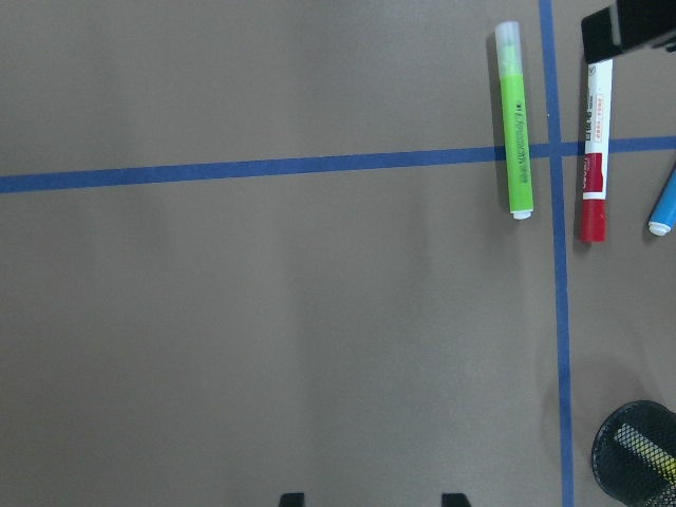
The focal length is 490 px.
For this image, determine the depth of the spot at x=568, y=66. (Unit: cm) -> 35.3
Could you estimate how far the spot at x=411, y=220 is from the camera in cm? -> 33.8
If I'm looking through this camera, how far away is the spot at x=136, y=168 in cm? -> 30.3
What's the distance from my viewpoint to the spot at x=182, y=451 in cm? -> 32.0
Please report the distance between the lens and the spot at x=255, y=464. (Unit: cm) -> 33.0
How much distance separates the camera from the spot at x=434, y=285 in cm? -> 34.5
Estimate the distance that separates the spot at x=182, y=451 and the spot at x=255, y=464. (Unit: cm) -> 4.9
